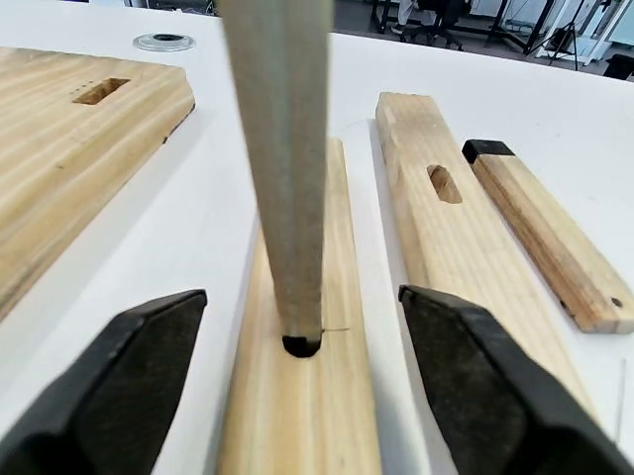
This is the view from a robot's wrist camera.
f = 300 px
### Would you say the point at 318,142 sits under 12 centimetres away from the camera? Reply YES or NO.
YES

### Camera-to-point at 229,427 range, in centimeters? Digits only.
8.5

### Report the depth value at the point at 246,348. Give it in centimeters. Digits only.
9.6

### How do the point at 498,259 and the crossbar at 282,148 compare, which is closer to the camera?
crossbar at 282,148

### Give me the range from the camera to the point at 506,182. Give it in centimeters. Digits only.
18.7

